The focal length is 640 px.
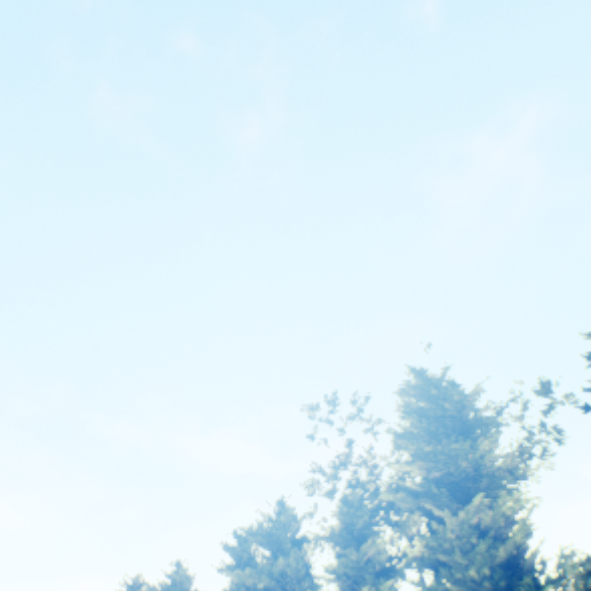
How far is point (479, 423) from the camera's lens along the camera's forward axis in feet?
73.9

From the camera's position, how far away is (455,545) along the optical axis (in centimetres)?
1911

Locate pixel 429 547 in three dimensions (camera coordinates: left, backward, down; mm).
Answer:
(-4205, -20041, 8192)

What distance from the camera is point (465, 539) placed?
19471 millimetres

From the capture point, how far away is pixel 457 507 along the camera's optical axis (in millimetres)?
21383

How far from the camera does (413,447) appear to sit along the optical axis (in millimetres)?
20911

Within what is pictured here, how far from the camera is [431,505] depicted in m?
20.9

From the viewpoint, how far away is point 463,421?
73.9 ft

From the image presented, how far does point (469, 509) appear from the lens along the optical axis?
2013cm

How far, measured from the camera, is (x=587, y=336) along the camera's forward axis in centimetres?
1802
